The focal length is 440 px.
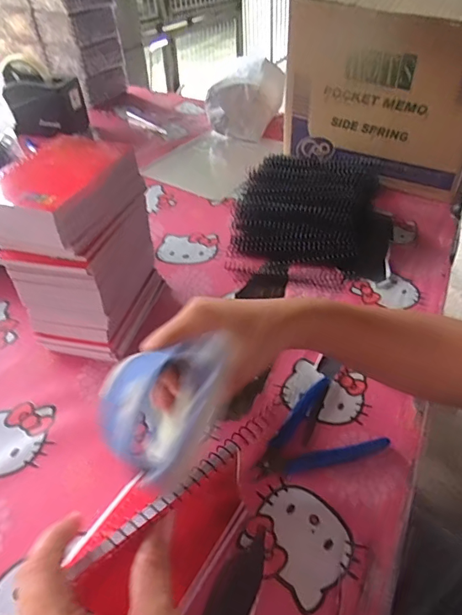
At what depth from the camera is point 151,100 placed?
1087 millimetres

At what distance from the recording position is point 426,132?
0.637m

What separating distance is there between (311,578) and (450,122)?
616mm

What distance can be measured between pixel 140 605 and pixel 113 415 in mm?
102

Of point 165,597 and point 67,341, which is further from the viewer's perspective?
point 67,341

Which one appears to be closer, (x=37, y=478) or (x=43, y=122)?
(x=37, y=478)

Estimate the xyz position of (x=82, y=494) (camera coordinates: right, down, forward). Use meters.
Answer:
(-0.117, 0.151, 0.365)

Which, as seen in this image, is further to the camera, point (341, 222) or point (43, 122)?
point (43, 122)

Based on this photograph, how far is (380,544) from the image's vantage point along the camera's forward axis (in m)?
0.310

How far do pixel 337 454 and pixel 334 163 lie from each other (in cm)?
42.3

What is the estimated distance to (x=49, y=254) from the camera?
392mm

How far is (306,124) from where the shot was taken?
72.7cm

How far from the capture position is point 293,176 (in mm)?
618

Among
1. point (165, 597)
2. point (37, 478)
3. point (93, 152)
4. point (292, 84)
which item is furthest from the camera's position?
point (292, 84)

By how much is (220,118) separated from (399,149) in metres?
0.356

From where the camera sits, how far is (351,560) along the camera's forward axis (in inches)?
11.98

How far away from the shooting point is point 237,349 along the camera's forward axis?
11.98 inches

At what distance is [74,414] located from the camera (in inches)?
16.42

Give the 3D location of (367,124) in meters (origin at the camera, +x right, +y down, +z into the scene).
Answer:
(0.216, -0.286, 0.670)

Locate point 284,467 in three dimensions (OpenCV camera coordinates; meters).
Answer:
(0.047, 0.134, 0.360)

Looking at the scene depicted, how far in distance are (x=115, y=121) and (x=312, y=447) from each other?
0.835 m

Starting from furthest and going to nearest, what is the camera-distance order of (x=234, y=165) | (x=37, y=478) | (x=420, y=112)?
(x=234, y=165), (x=420, y=112), (x=37, y=478)

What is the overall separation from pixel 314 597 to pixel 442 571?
0.726ft
